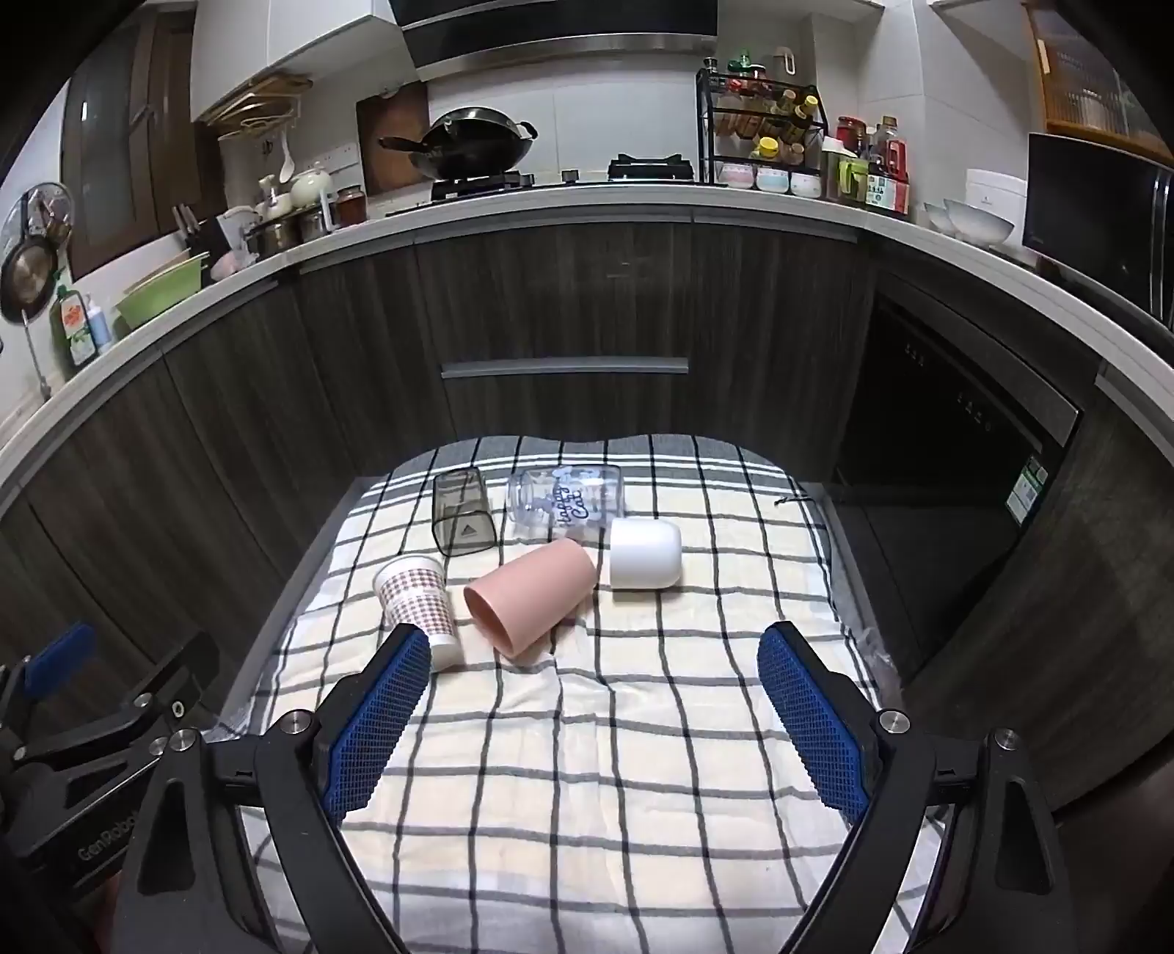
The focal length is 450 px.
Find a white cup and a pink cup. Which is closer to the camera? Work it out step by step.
White cup: at (646, 548), depth ≈ 39.3 cm
Pink cup: at (515, 604), depth ≈ 34.8 cm
Depths: 34.8 < 39.3
Closer to the camera: pink cup
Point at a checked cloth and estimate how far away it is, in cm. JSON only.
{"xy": [613, 789], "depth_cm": 28.4}
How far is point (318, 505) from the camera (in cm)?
107.0
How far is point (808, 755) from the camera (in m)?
0.077
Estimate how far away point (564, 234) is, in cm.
78.2
